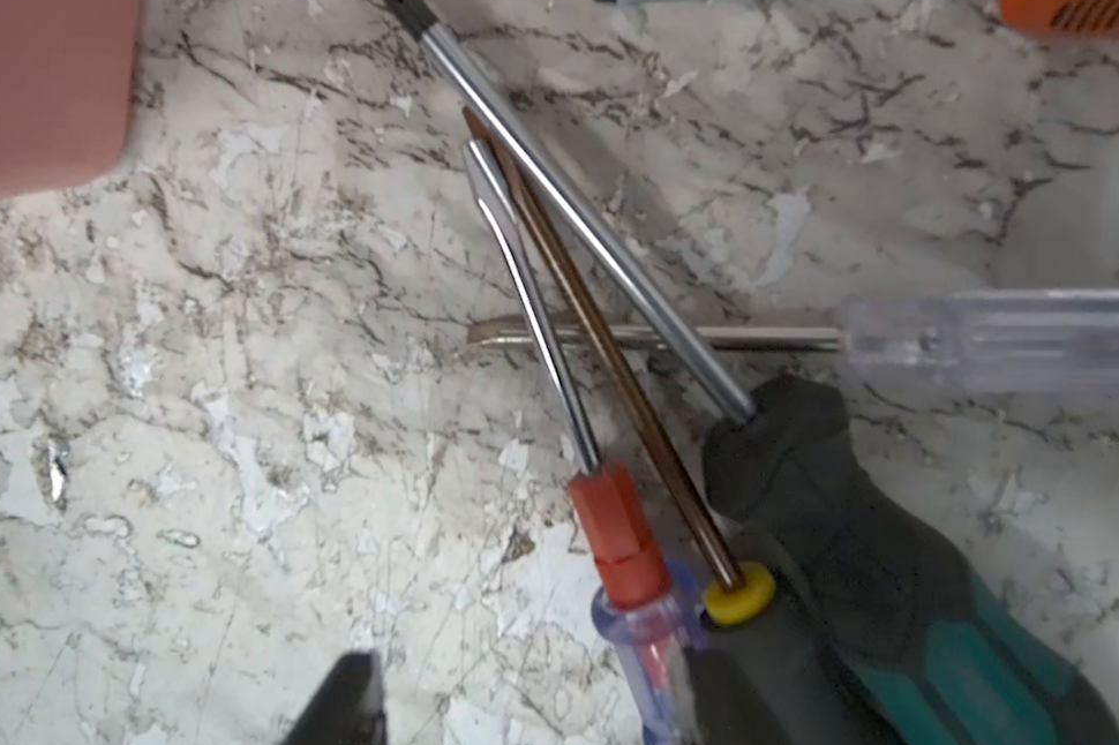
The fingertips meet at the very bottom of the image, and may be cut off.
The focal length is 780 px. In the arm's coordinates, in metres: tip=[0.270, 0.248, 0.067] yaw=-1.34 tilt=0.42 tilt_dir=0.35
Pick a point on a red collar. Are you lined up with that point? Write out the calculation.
Red collar: pixel (638, 582)
Going straight down, the gripper lands at: (531, 524)
Error right in the picture ~ 0.019 m
Error up in the picture ~ -0.005 m
Picture right, in the arm's axes = (cos(yaw), sin(yaw)) = (cos(-1.34), sin(-1.34)) = (0.229, -0.973)
Picture up, in the arm's axes = (-sin(yaw), cos(yaw)) = (0.973, 0.229)
Move = error right * picture right + error up * picture up = 0.019 * (0.229, -0.973) + (-0.005) * (0.973, 0.229) = (-0.001, -0.020) m
New position = tip + move = (0.270, 0.248) + (-0.001, -0.020) = (0.269, 0.228) m
Distance to move = sqrt((-0.001)**2 + (-0.020)**2) = 0.02002 m
Lined up (within 0.02 m)? 0.02002 >= 0.02, so no
